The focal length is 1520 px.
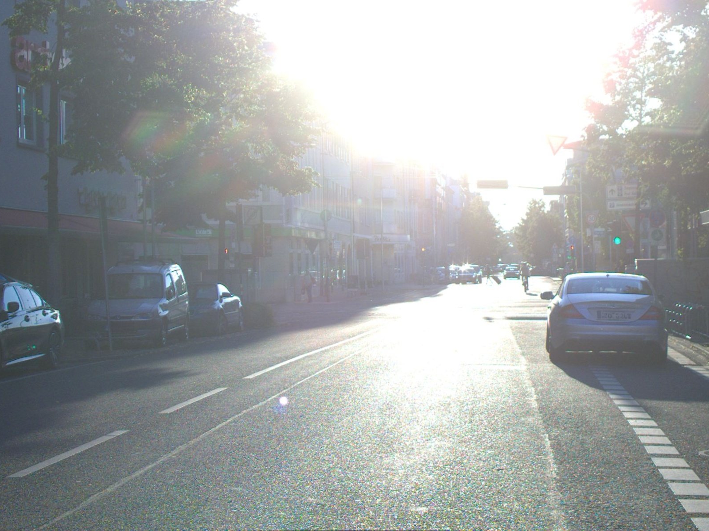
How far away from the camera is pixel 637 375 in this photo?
2398 cm

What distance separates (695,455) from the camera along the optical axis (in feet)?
43.7

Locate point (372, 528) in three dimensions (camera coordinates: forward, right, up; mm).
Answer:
(9417, 111, -1619)

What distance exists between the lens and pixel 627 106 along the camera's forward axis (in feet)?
151

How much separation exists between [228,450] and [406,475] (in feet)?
6.81

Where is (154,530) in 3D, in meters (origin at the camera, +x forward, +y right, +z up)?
(9.28, -1.22, -1.61)

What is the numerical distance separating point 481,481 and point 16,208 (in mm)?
25461

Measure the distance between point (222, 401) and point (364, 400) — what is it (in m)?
1.77

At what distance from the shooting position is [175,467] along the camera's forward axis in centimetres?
1227

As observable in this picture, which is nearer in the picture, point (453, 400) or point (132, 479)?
point (132, 479)

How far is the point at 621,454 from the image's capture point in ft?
43.6

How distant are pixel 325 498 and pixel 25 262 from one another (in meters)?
26.4

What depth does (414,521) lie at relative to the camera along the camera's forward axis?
9.65 m

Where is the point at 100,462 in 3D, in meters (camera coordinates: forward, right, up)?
(12.80, -2.14, -1.65)

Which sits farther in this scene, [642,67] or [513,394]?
[642,67]

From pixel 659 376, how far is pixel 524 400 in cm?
592

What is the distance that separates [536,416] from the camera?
1671cm

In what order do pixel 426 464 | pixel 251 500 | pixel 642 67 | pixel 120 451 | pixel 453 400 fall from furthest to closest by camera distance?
pixel 642 67
pixel 453 400
pixel 120 451
pixel 426 464
pixel 251 500

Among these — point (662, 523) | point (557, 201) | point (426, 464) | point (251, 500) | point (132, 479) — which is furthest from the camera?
point (557, 201)

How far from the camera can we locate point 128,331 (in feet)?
99.9

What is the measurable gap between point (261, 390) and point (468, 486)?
9.25m

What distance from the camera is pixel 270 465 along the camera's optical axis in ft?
40.4

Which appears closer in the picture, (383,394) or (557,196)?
(383,394)
